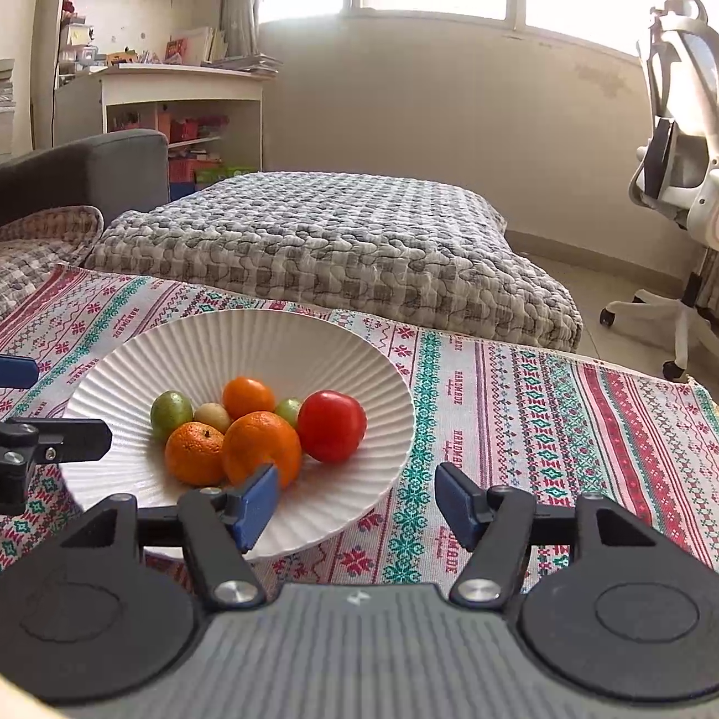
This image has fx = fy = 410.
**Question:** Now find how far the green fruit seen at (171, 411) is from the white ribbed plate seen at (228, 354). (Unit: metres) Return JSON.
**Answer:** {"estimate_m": 0.077}

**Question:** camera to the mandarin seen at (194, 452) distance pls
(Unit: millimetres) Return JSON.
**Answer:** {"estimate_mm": 199}

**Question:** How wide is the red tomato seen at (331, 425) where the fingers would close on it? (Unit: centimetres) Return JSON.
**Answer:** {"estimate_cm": 3.6}

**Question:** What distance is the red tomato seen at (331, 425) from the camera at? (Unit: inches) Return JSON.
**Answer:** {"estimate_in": 8.2}

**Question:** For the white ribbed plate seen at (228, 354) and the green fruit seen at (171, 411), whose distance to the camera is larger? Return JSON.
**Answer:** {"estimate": "white ribbed plate"}

